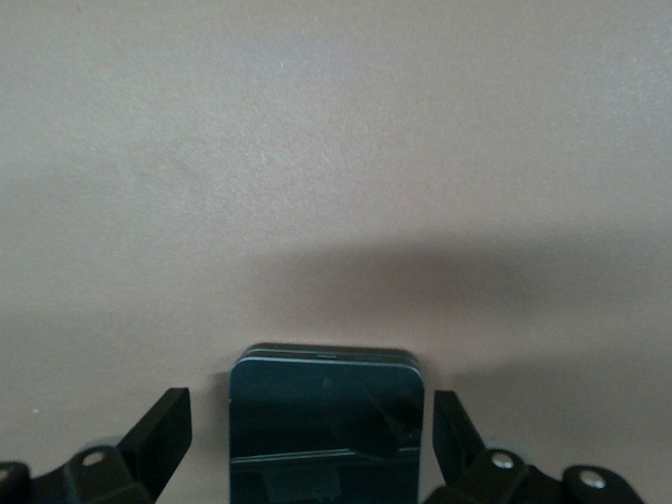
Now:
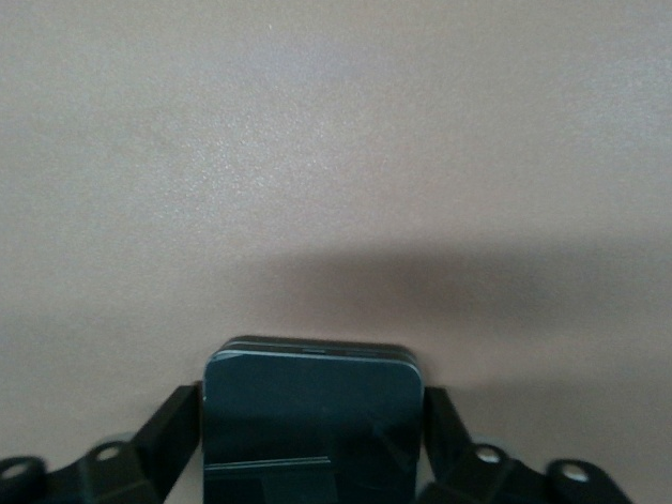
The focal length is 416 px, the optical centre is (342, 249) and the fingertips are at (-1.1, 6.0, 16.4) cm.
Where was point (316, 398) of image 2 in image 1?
[328, 394]
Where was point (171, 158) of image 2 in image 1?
[194, 184]
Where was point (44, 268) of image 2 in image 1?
[80, 284]
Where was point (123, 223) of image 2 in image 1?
[151, 244]
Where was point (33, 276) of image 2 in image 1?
[71, 292]
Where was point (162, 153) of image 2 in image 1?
[185, 180]
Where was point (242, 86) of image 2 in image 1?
[257, 118]
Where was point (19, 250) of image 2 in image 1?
[57, 269]
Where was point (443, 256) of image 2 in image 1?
[443, 254]
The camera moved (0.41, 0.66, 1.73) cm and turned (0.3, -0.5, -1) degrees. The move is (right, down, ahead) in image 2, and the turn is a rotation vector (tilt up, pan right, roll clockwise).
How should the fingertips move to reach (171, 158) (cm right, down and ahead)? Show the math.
In image 1: (194, 184)
Lens distortion: small
Without the rotation = (194, 184) rotated by (-0.3, 0.5, 1) degrees = (199, 184)
Shift in x = 199 - 171 = 28 px
Pixels from centre = 199 - 342 = -143 px
Depth = (focal length · move right - pixels from centre · move ahead) / shift = (416 · 0.41 - (-143) · 1.73) / 28 = (170.56 - (-247.39)) / 28 = 417.95 / 28 = 14.9 cm
Right of the camera = (x - centre x) · depth / focal length = (171 - 342) · 14.9 / 416 = -6.1 cm
Down from the camera = (y - centre y) · depth / focal length = (158 - 249) · 14.9 / 416 = -3.3 cm
From the fingertips = (right, down, depth) - fingertips = (-6.1, -3.3, 14.9) - (-1.1, 6.0, 16.4) = (-5.0, -9.3, -1.5) cm
If I closed now, would that point be between the fingertips? no
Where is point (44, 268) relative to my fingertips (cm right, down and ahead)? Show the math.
In image 1: (80, 284)
Lens distortion: small
Without the rotation = (80, 284) rotated by (-0.3, 0.5, 1) degrees = (84, 281)
Shift in x = 84 - 44 = 40 px
Pixels from centre = 84 - 342 = -258 px
Depth = (focal length · move right - pixels from centre · move ahead) / shift = (416 · 0.41 - (-258) · 1.73) / 40 = (170.56 - (-446.34)) / 40 = 616.9 / 40 = 15.4 cm
Right of the camera ≈ -11.2 cm
Down from the camera ≈ 0.7 cm
From the fingertips = (right, down, depth) - fingertips = (-11.2, 0.7, 15.4) - (-1.1, 6.0, 16.4) = (-10.1, -5.3, -1.0) cm
If I closed now, would that point be between the fingertips? no
